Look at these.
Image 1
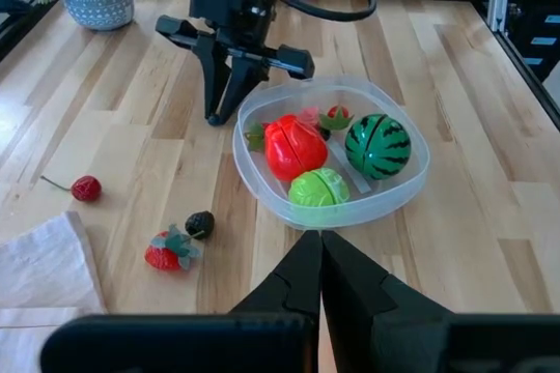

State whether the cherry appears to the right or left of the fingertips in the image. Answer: left
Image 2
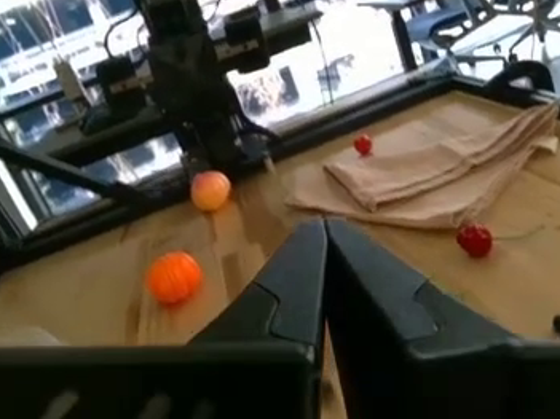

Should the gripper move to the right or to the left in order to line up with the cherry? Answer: right
